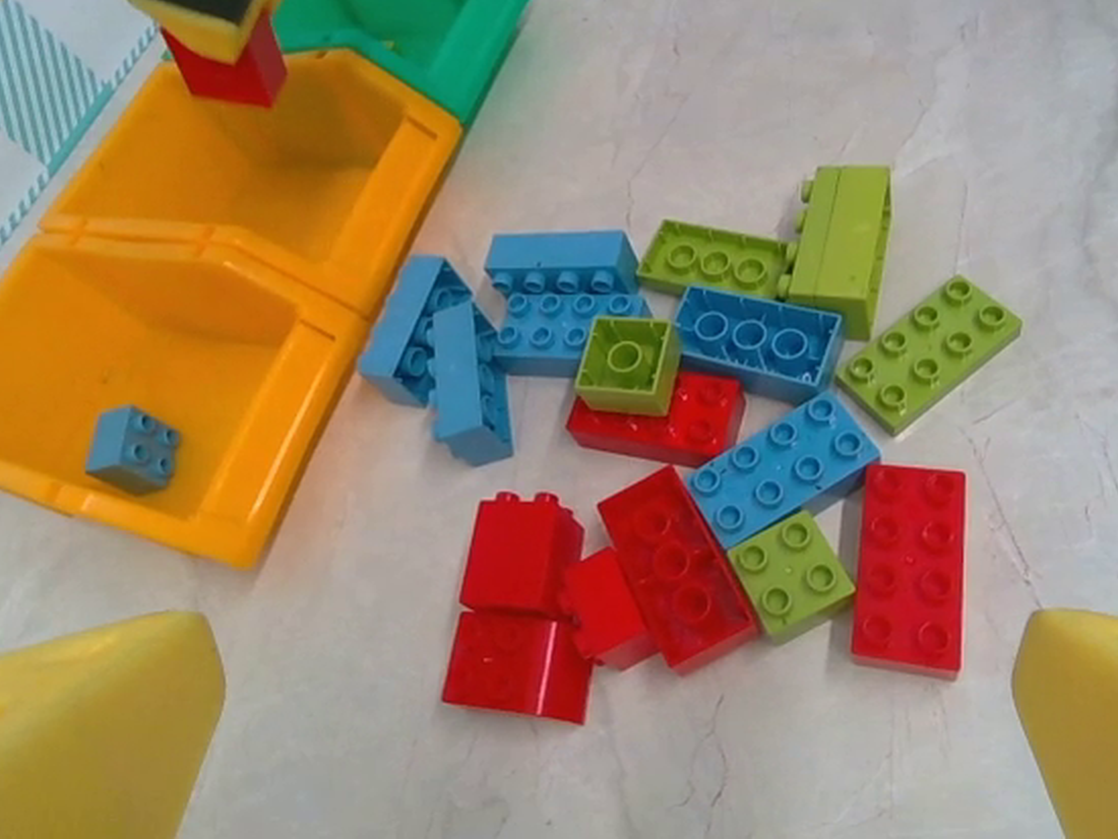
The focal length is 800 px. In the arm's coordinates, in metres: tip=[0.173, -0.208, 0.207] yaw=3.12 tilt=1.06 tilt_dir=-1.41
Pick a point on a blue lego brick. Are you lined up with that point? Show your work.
Blue lego brick: pixel (773, 346)
Spot straight below the gripper: (807, 787)
Error right in the picture: about 0.011 m (measured parallel to the ground, though from here the point appears left of the landing spot)
Error up in the picture: about 0.146 m
Picture right, in the arm's axes = (cos(yaw), sin(yaw)) = (cos(3.12), sin(3.12)) = (-1.000, 0.022)
Picture up, in the arm's axes = (-sin(yaw), cos(yaw)) = (-0.022, -1.000)
Move = error right * picture right + error up * picture up = 0.011 * (-1.000, 0.022) + 0.146 * (-0.022, -1.000) = (-0.014, -0.146) m
New position = tip + move = (0.173, -0.208) + (-0.014, -0.146) = (0.159, -0.354) m
Distance to move = sqrt((-0.014)^2 + (-0.146)^2) = 0.147 m
Lined up (within 0.02 m)? 0.147 >= 0.02, so no
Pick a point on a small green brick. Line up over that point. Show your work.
Small green brick: pixel (958, 326)
Spot straight below the gripper: (807, 787)
Error right in the picture: about 0.079 m
Error up in the picture: about 0.150 m
Picture right, in the arm's axes = (cos(yaw), sin(yaw)) = (cos(3.12), sin(3.12)) = (-1.000, 0.022)
Picture up, in the arm's axes = (-sin(yaw), cos(yaw)) = (-0.022, -1.000)
Move = error right * picture right + error up * picture up = 0.079 * (-1.000, 0.022) + 0.150 * (-0.022, -1.000) = (-0.082, -0.148) m
New position = tip + move = (0.173, -0.208) + (-0.082, -0.148) = (0.091, -0.356) m
Distance to move = sqrt((-0.082)^2 + (-0.148)^2) = 0.169 m
Lined up to begin with (within 0.02 m)? 0.169 >= 0.02, so no
